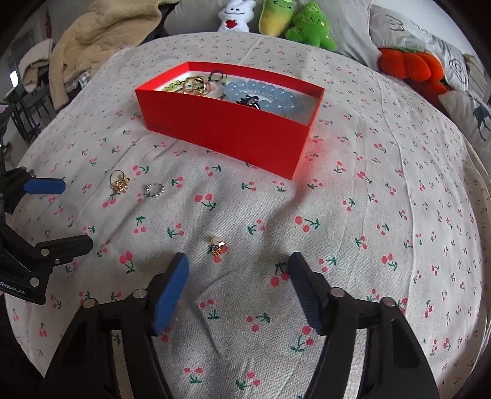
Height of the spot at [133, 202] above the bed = 0 in.
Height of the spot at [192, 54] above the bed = 1 in.
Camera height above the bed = 5 in.
